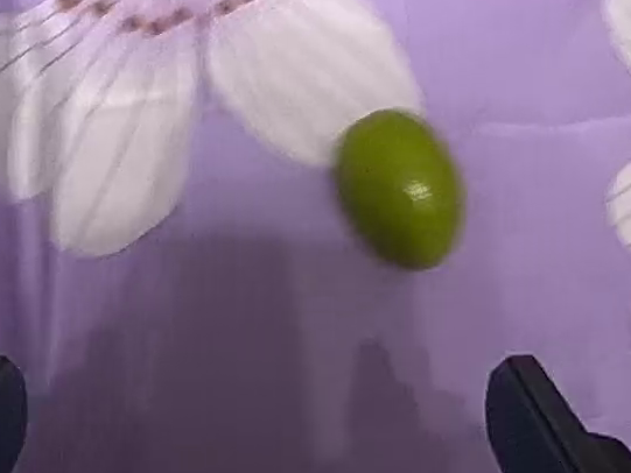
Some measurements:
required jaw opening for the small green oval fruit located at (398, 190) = 3.4 cm.
